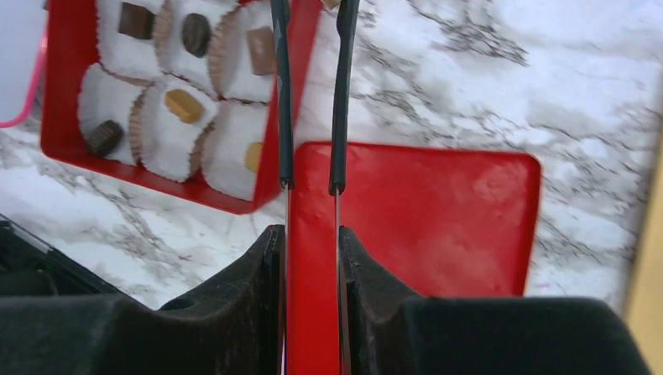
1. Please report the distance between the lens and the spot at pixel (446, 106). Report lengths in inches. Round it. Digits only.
12
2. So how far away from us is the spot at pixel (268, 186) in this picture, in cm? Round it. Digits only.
29
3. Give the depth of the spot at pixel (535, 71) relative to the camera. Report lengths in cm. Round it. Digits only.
28
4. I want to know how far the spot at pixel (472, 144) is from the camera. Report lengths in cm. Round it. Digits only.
30
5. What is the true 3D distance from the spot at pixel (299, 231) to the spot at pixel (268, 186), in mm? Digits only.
60
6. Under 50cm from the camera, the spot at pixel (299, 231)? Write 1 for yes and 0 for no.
1
